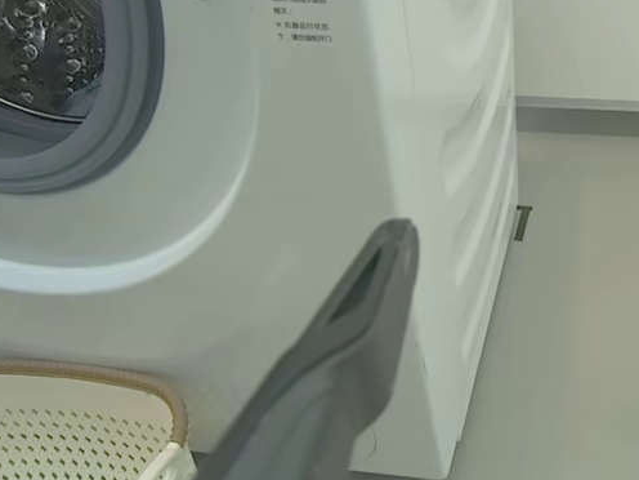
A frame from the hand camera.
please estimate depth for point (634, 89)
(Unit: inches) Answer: 37.5 inches.
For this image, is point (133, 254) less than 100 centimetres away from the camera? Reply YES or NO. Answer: YES.
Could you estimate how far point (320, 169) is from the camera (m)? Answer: 0.392 metres.
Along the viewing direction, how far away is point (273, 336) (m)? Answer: 0.502 metres.
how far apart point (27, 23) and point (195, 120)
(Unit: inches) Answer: 9.1 inches.
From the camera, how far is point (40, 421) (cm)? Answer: 64.8 centimetres.
